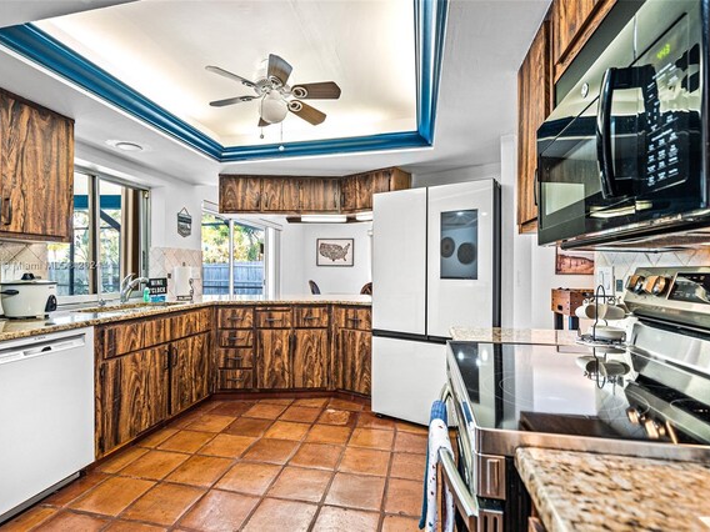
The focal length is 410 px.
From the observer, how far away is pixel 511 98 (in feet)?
7.59

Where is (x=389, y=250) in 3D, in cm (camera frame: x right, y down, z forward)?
(28, -13, 334)

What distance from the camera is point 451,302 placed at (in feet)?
9.87

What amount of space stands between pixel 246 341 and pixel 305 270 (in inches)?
180

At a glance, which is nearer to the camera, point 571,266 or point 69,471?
point 69,471

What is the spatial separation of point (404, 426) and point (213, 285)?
12.3 ft

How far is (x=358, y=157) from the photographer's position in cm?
350

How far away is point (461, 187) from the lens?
300 cm

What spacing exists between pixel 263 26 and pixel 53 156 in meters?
1.53

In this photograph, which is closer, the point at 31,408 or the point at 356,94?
the point at 31,408

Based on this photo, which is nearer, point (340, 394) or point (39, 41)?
point (39, 41)

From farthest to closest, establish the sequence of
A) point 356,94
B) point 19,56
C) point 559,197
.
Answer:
1. point 356,94
2. point 19,56
3. point 559,197

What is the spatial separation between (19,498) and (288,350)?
215 cm

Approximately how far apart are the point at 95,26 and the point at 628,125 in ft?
8.20

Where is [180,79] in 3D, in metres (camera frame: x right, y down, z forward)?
(-1.16, -1.24, 2.68)

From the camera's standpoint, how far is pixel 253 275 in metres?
6.71

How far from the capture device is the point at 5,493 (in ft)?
5.89

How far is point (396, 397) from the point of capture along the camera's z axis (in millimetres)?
3243

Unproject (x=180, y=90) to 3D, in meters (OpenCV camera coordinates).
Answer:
(-1.23, -1.23, 2.84)

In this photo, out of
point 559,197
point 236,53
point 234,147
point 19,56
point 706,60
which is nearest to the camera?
point 706,60

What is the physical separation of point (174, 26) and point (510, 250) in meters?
2.48

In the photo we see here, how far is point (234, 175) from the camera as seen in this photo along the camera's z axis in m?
4.18

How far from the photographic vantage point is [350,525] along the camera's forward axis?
6.16 feet
